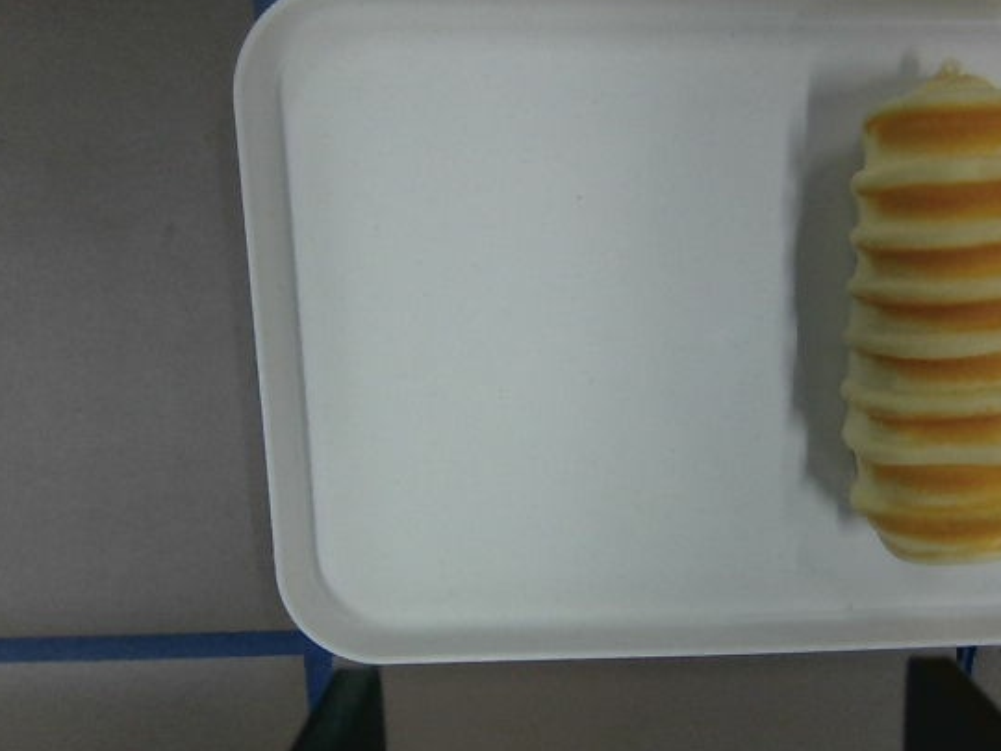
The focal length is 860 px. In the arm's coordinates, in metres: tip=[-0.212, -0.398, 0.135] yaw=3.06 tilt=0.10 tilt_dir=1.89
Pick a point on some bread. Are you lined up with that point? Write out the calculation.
Bread: at (955, 381)
Where the gripper would land: (594, 465)
Error right in the image ~ 0.107 m
Error up in the image ~ 0.035 m
Image right, in the arm's axes = (cos(yaw), sin(yaw)) = (cos(3.06), sin(3.06)) = (-0.997, 0.082)
Image up, in the arm's axes = (-sin(yaw), cos(yaw)) = (-0.082, -0.997)
Move = error right * image right + error up * image up = 0.107 * (-0.997, 0.082) + 0.035 * (-0.082, -0.997) = (-0.110, -0.026) m
New position = tip + move = (-0.212, -0.398) + (-0.110, -0.026) = (-0.322, -0.424) m
Length of the move = sqrt((-0.110)**2 + (-0.026)**2) = 0.113 m
Lined up (within 0.02 m)? 0.113 >= 0.02, so no
